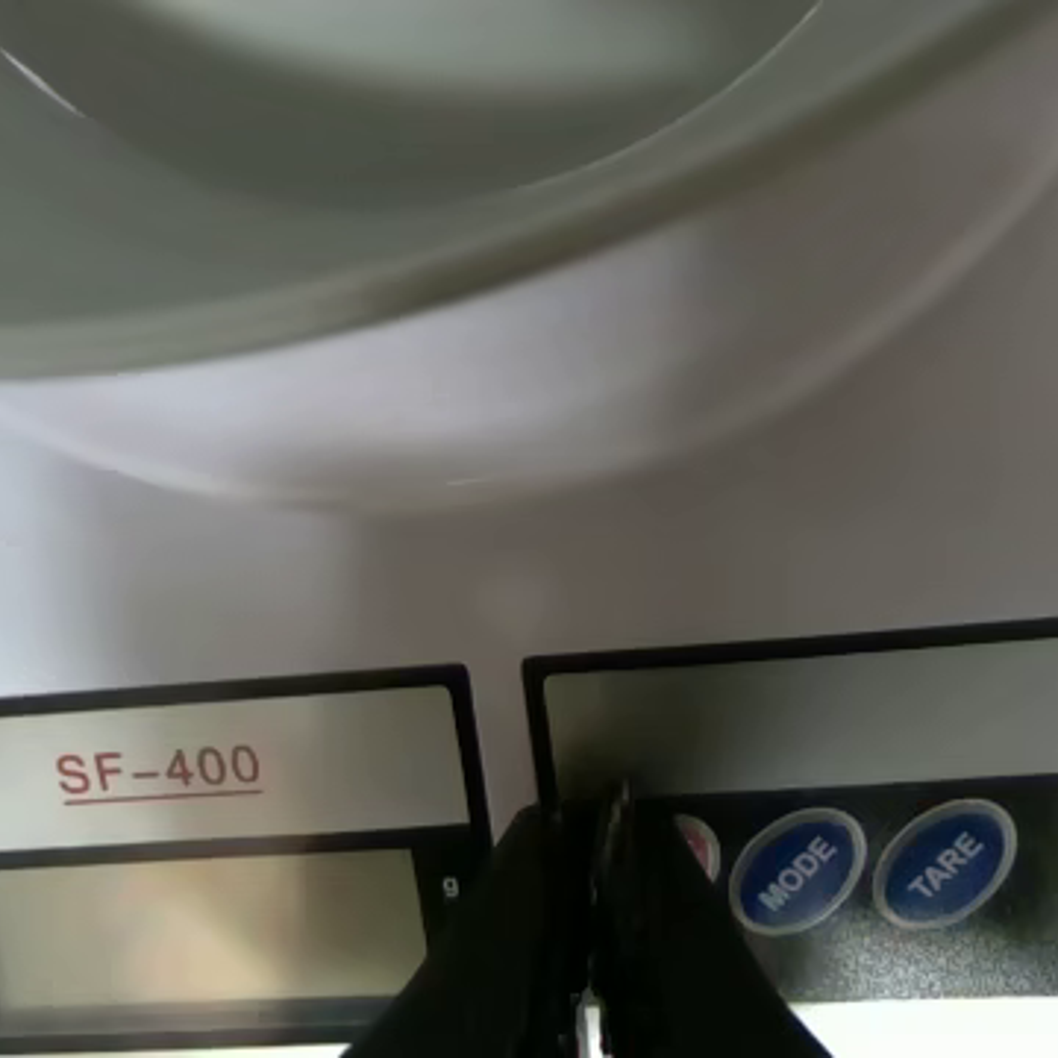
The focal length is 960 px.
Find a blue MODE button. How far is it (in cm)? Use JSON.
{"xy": [800, 862], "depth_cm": 9.5}
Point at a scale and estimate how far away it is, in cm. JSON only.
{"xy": [912, 630], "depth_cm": 9.0}
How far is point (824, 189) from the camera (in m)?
0.081
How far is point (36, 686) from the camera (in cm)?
9.8
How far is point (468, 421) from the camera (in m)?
0.086
